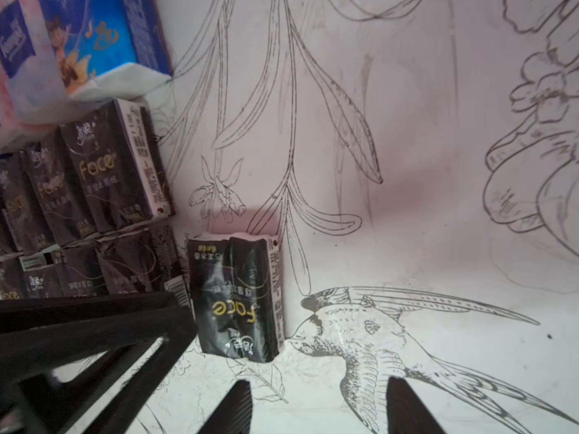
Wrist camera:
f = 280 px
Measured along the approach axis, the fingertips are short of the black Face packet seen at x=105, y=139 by 96 mm.
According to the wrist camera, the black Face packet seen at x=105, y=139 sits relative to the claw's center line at 65 mm up.
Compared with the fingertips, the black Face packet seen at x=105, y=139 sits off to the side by 120 mm to the left.
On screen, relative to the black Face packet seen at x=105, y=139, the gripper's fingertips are lower.
